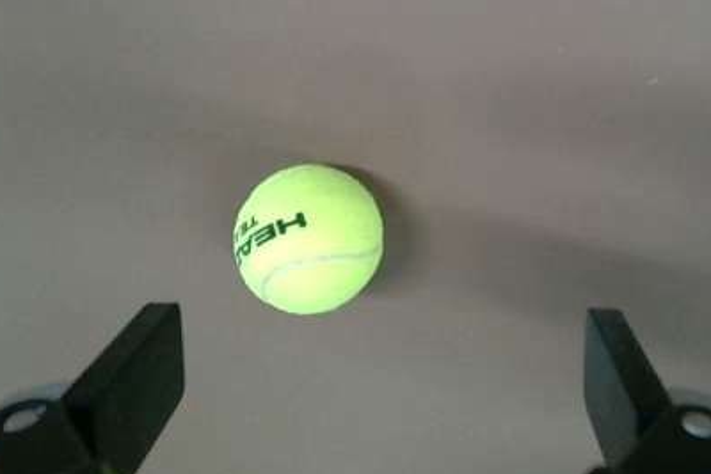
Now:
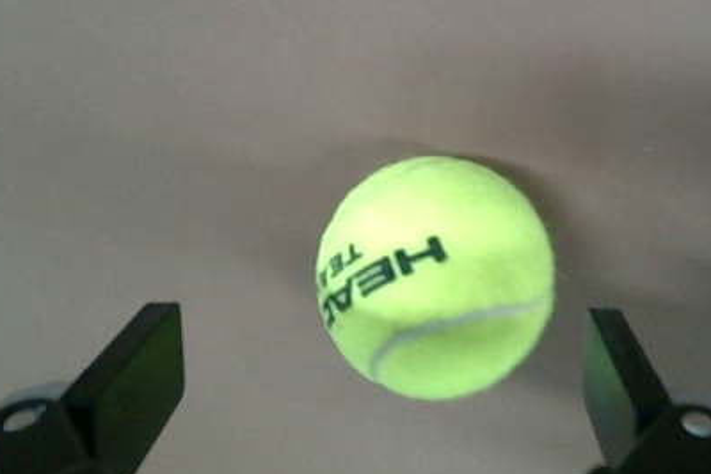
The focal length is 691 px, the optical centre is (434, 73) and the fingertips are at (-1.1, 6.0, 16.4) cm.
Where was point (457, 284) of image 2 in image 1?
[312, 241]
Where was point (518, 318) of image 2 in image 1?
[350, 263]
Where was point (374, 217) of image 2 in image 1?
[267, 201]
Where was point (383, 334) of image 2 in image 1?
[267, 269]
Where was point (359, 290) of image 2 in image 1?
[255, 243]
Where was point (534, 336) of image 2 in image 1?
[365, 276]
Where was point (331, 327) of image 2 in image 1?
[240, 266]
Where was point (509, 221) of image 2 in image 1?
[350, 205]
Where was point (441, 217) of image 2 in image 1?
[307, 202]
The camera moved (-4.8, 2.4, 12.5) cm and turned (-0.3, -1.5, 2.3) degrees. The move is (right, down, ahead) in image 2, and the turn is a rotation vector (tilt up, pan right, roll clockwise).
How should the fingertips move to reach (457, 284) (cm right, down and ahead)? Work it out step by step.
In image 1: (312, 241)
Lens distortion: small
Corrected for the turn = (312, 241) rotated by (0.3, 1.5, -2.3) degrees = (337, 241)
Disparity in x = 337 − 457 = -120 px
Pixels from centre = 337 − 434 = -97 px
Depth = (focal length × move right − pixels from centre × move ahead) ÷ disparity = (691 × (-4.8) − (-97) × 12.5) ÷ (-120) = (-3316.8 − (-1212.5)) ÷ (-120) = -2104.3 ÷ (-120) = 17.5 cm
Right of the camera = (x − centre x) × depth ÷ focal length = (457 − 434) × 17.5 ÷ 691 = 0.6 cm
Down from the camera = (y − centre y) × depth ÷ focal length = (284 − 73) × 17.5 ÷ 691 = 5.3 cm
Offset = (right, down, depth) − fingertips = (0.6, 5.3, 17.5) − (-1.1, 6.0, 16.4) = (1.7, -0.7, 1.1) cm
Is that point where the fingertips would close? maybe
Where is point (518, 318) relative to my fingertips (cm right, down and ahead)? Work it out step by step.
In image 1: (350, 263)
Lens distortion: small
Corrected for the turn = (350, 263) rotated by (0.3, 1.5, -2.3) degrees = (376, 261)
Disparity in x = 376 − 518 = -142 px
Pixels from centre = 376 − 434 = -58 px
Depth = (focal length × move right − pixels from centre × move ahead) ÷ disparity = (691 × (-4.8) − (-58) × 12.5) ÷ (-142) = (-3316.8 − (-725)) ÷ (-142) = -2591.8 ÷ (-142) = 18.3 cm
Right of the camera = (x − centre x) × depth ÷ focal length = (518 − 434) × 18.3 ÷ 691 = 2.2 cm
Down from the camera = (y − centre y) × depth ÷ focal length = (318 − 73) × 18.3 ÷ 691 = 6.5 cm
Offset = (right, down, depth) − fingertips = (2.2, 6.5, 18.3) − (-1.1, 6.0, 16.4) = (3.3, 0.5, 1.9) cm
Is that point where the fingertips would close? no
